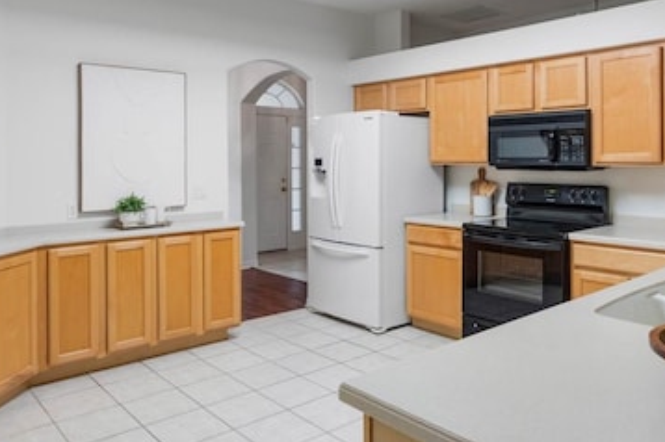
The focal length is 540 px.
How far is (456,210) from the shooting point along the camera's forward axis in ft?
15.6

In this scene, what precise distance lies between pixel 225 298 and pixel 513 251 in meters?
2.04

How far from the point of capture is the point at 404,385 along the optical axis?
118 centimetres

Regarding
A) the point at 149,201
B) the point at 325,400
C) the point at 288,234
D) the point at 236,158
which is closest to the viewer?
the point at 325,400

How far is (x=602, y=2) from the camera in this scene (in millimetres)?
4302

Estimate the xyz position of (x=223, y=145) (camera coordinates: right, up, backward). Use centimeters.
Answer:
(-86, 61, -429)

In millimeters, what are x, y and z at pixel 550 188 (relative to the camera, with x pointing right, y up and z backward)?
(1616, 253, -4003)

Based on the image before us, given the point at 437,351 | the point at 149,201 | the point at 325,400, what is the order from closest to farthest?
the point at 437,351, the point at 325,400, the point at 149,201

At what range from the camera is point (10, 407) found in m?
3.10

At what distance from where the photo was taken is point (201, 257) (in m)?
3.86

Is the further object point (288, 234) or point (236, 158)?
point (288, 234)

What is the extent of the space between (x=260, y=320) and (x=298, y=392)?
4.82ft

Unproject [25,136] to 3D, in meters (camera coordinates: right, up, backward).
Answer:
(-1.93, 0.54, -3.38)

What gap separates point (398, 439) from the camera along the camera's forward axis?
1132 mm

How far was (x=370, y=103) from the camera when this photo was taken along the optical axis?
4.91 meters

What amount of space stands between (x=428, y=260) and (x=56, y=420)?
2617mm

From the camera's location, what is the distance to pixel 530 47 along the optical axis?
3.73 meters

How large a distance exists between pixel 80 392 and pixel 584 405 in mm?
3002

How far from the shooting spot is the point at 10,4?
324 centimetres

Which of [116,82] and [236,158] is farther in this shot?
[236,158]

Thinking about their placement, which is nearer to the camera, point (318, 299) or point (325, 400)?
point (325, 400)

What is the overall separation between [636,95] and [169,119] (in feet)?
10.4

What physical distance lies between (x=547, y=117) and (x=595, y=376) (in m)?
2.88
